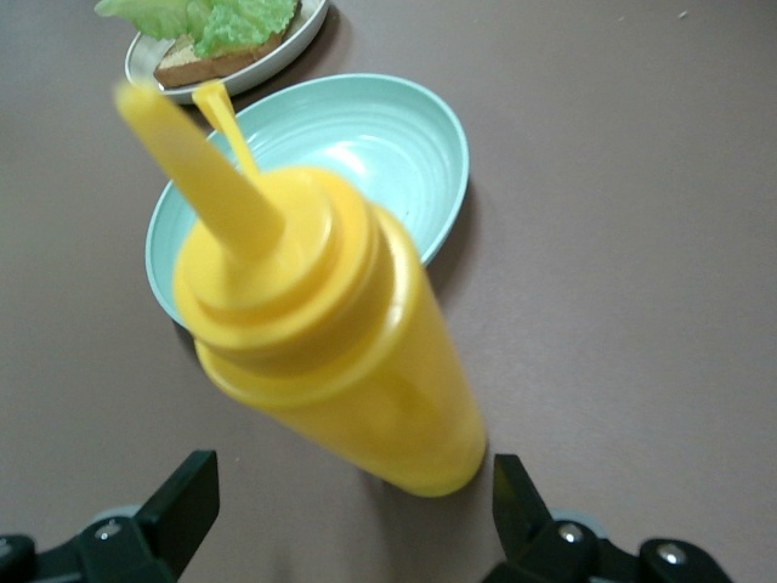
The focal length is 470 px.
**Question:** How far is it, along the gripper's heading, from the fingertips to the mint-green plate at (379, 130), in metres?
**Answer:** Roughly 0.160 m.

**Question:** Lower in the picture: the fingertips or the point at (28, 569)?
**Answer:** The point at (28, 569).

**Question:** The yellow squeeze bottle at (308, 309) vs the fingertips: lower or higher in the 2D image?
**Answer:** Higher.

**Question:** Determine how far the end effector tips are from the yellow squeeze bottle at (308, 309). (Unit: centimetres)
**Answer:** approx 10.7 cm

